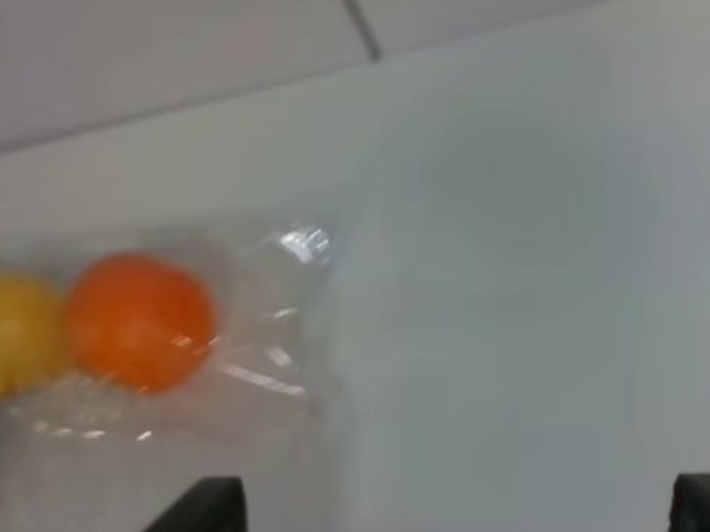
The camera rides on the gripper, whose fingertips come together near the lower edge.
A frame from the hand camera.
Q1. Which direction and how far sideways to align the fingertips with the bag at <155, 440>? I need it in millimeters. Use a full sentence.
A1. Centering the tool tip on the bag at <155, 440> calls for a sideways translation of 138 mm left.

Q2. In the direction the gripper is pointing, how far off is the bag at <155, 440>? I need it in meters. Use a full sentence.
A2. Along the gripper's pointing direction, the bag at <155, 440> lies ahead of the fingertips by 0.309 m.

